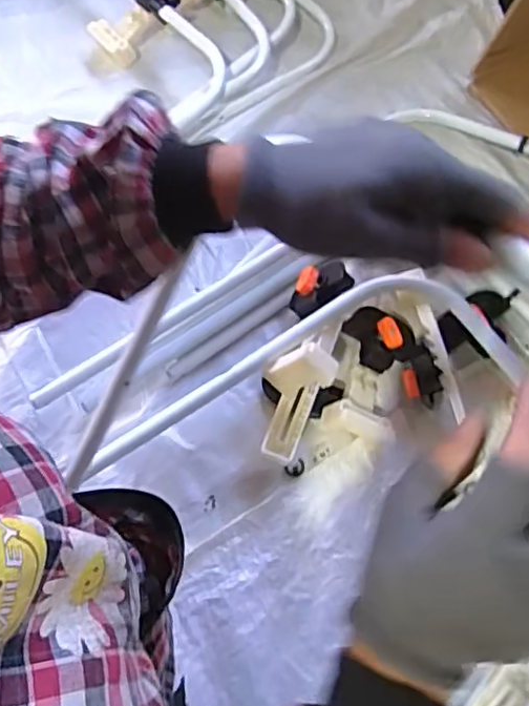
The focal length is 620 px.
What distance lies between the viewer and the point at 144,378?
2.061 feet

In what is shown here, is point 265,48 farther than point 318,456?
Yes

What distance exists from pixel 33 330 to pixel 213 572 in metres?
0.294

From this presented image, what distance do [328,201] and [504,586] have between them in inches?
6.92

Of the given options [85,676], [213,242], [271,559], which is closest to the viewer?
[85,676]

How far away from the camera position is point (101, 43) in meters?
0.798

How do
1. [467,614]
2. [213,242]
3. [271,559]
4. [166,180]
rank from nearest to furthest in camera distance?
[467,614] < [166,180] < [271,559] < [213,242]

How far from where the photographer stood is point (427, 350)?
0.640m

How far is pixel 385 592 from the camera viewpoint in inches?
11.40

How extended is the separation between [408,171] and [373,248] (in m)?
0.038

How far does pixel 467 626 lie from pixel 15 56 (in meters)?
0.857

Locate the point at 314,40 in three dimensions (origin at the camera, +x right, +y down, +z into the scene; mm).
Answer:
(69, -441, 844)

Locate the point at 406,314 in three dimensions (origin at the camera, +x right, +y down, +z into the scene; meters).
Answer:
(0.156, -0.045, 0.699)

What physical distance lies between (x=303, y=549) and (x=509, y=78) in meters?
0.665

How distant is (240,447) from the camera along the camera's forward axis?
0.622 metres

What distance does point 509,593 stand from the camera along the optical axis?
264 mm

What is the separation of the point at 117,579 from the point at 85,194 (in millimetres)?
178

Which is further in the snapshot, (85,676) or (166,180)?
(166,180)

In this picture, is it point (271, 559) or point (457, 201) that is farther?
point (271, 559)

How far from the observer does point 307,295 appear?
62.0 cm

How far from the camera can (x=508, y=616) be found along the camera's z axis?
0.268m

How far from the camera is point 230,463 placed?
2.011ft

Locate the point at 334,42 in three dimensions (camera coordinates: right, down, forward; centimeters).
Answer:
(9.5, -42.8, 82.7)
